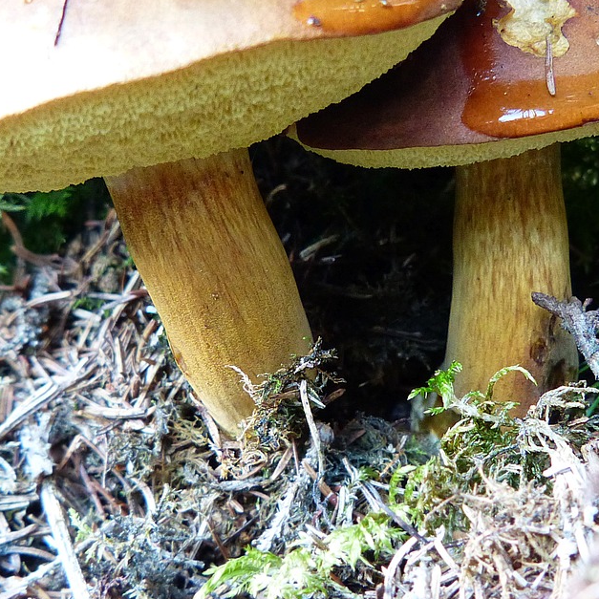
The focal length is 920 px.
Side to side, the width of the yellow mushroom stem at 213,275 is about 2.3 cm.
